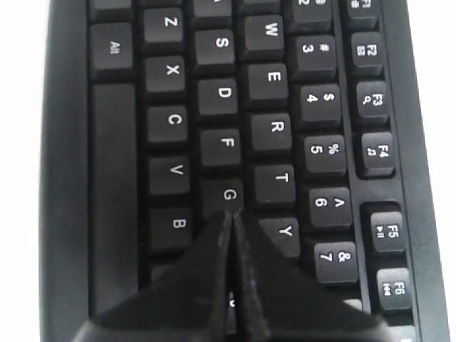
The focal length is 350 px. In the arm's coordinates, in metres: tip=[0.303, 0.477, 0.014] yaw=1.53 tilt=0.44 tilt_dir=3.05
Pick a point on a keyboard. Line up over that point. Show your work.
Keyboard: pixel (190, 110)
Going straight down, the gripper lands at: (231, 252)
Error right in the picture ≈ -0.016 m
Error up in the picture ≈ 0.052 m
Picture right, in the arm's axes = (cos(yaw), sin(yaw)) = (cos(1.53), sin(1.53)) = (0.041, 0.999)
Picture up, in the arm's axes = (-sin(yaw), cos(yaw)) = (-0.999, 0.041)
Move = error right * picture right + error up * picture up = -0.016 * (0.041, 0.999) + 0.052 * (-0.999, 0.041) = (-0.053, -0.014) m
Goal = tip + move = (0.303, 0.477) + (-0.053, -0.014) = (0.250, 0.463) m
Distance to move = sqrt((-0.053)^2 + (-0.014)^2) = 0.055 m
Lined up before moving (within 0.02 m)? 0.055 >= 0.02, so no
